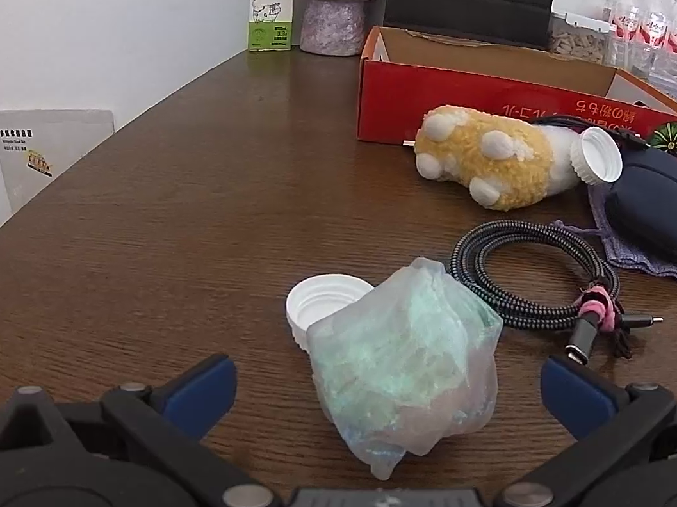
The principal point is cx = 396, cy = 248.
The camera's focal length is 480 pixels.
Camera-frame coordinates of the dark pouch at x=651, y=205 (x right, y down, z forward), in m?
(0.169, -0.022, 0.276)
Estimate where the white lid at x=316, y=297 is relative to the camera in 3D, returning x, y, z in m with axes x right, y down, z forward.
(-0.031, 0.025, 0.205)
